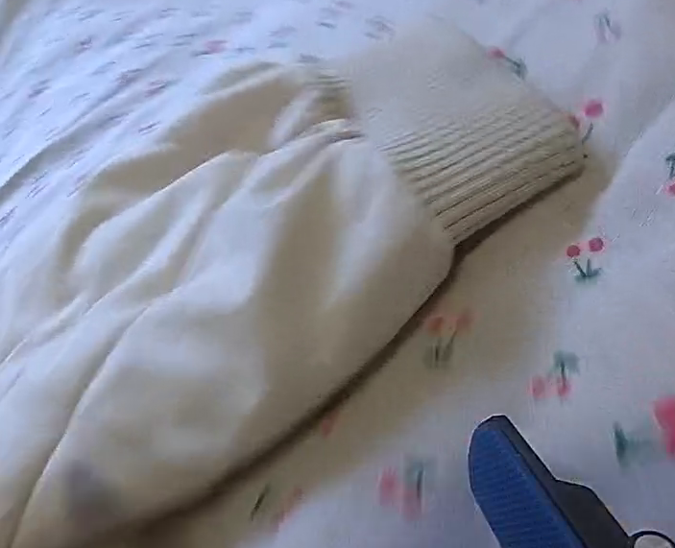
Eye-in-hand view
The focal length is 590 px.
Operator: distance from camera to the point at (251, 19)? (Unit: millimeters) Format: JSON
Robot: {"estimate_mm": 329}
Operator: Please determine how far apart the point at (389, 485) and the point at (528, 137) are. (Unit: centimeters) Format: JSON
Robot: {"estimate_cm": 10.6}
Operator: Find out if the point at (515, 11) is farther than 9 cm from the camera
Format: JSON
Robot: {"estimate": true}
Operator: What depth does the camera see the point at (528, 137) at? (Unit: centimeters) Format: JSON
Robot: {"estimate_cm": 16.9}
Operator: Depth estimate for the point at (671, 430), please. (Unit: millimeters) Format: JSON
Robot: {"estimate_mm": 119}
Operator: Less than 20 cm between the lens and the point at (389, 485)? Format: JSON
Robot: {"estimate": true}
